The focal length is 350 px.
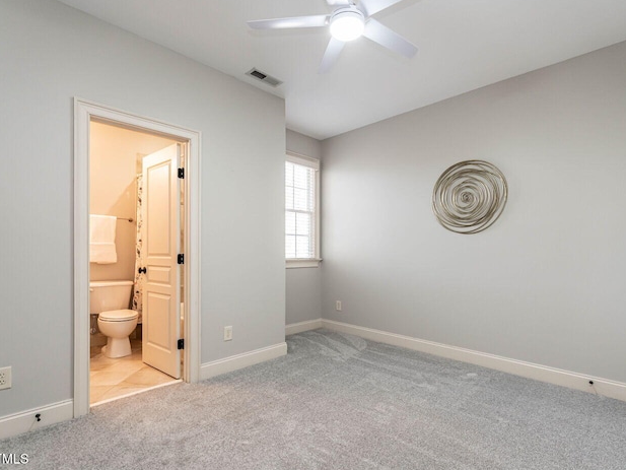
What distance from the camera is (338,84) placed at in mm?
3341

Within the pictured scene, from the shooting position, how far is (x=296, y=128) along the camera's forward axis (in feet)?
14.9

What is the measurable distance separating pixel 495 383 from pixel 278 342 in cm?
199

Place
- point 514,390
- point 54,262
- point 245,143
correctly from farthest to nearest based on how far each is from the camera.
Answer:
1. point 245,143
2. point 514,390
3. point 54,262

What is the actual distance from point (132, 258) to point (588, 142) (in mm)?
4798

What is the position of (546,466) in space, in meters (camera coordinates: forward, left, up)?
(1.78, -1.19, -1.18)

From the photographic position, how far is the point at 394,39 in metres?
1.99

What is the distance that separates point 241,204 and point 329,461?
2.19 meters

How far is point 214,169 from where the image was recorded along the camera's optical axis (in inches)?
121

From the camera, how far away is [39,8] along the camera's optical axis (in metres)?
2.18

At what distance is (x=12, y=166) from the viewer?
2.07m

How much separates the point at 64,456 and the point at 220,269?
1.59 metres

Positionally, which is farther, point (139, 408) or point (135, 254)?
point (135, 254)

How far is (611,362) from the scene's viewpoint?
2.65 meters

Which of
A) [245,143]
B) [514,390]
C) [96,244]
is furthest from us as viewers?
[96,244]

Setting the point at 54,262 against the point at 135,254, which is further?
the point at 135,254

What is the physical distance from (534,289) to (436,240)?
996 millimetres

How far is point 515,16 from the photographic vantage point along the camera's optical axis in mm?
2348

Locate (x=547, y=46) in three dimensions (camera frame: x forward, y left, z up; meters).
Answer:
(2.68, -1.79, 1.44)

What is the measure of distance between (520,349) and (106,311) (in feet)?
13.6

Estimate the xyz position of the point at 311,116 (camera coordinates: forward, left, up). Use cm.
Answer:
(411, 1, 139)

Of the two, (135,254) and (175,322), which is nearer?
(175,322)

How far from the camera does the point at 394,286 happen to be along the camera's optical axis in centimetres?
406
